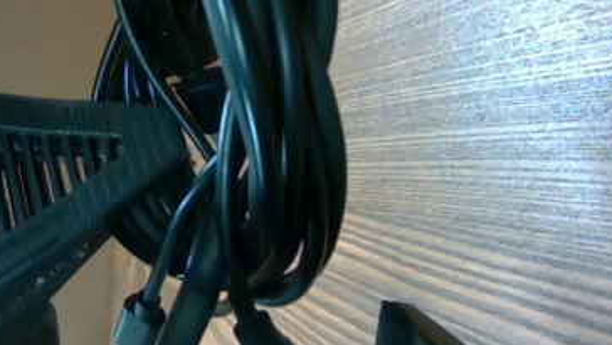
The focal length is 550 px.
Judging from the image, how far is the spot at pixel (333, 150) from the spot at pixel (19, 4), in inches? 32.2 inches
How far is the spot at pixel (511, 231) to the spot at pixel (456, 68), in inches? 2.7 inches
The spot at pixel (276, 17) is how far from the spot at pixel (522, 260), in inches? 5.7 inches
